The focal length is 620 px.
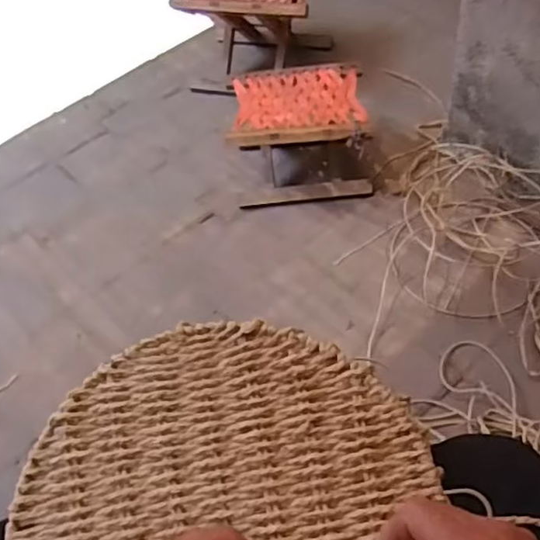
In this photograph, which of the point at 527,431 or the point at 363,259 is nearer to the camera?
the point at 527,431

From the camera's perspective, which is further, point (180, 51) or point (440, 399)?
point (180, 51)

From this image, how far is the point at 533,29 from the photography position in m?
1.089

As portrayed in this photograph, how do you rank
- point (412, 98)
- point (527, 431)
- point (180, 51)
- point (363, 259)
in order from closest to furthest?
point (527, 431) < point (363, 259) < point (412, 98) < point (180, 51)

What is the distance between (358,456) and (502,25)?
0.990 meters

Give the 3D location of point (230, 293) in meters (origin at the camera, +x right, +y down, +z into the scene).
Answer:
(-0.077, 0.047, 1.214)

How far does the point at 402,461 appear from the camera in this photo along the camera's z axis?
15.48 inches

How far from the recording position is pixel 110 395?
435 mm

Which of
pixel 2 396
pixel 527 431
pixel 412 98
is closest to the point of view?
pixel 527 431

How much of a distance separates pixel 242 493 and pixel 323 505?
53mm

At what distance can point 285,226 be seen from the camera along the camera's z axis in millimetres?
1321

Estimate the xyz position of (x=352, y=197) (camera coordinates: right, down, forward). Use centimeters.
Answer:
(18.0, -15.6, 135.1)

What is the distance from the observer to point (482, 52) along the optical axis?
1.193 metres

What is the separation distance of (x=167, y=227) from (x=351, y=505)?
1018 millimetres

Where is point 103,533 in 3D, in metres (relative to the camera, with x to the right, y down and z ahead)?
(-0.109, 0.173, 0.402)

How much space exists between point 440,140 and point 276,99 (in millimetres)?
401

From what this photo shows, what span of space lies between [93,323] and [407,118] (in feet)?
2.846

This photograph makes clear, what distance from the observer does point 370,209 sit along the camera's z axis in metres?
1.342

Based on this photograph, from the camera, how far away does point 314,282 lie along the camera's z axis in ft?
3.961

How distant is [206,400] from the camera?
424 mm

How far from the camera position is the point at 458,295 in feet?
3.724

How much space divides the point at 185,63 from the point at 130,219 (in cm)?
61.5

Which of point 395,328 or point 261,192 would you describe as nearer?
point 395,328
